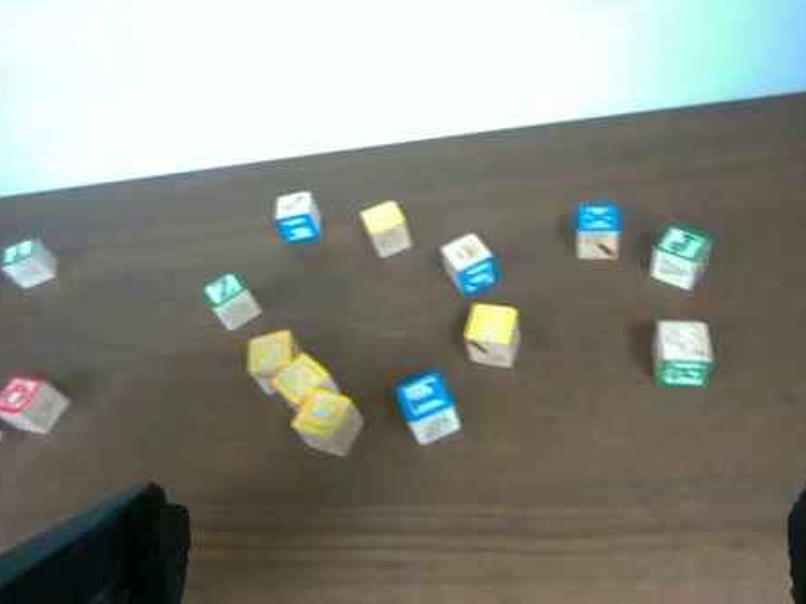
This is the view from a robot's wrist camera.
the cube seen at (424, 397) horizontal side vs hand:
left
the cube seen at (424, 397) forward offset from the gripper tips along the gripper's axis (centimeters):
25.0
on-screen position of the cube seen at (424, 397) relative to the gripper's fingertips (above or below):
above
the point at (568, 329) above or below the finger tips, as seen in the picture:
above
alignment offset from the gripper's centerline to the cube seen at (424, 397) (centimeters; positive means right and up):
-2.3, -14.1
